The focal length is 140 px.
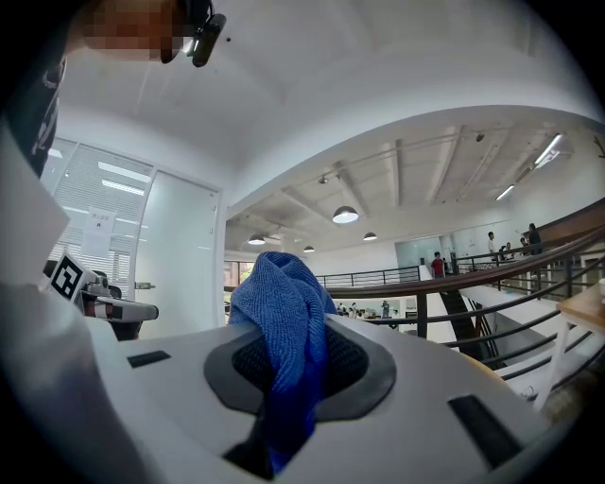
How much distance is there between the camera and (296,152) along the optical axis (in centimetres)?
135.9

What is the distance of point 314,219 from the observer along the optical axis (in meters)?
5.38

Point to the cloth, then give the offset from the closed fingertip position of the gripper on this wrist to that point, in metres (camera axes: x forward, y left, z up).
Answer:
[285,322], offset (-0.035, 0.003, 0.010)

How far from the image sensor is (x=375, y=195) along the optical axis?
449.4 centimetres

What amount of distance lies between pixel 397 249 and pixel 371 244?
41.79 inches

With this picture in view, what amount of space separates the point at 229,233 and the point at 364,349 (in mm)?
5464

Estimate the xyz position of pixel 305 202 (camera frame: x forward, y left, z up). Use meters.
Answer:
(4.389, -0.072, 1.292)

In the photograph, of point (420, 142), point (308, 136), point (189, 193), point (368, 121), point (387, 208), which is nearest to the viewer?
point (368, 121)

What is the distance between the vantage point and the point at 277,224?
5235 mm

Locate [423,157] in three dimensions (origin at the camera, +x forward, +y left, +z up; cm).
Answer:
(265.7, -301.9, 218.9)

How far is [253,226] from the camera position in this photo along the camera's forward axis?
5.31m

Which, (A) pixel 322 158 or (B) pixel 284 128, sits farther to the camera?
(B) pixel 284 128

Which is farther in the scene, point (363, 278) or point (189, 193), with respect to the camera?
point (363, 278)

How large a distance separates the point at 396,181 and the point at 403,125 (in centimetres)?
357.7

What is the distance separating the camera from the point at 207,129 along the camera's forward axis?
5.687 ft

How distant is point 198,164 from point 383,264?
6.34 meters

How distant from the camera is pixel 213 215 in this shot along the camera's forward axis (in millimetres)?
1775

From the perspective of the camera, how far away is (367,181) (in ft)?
12.80
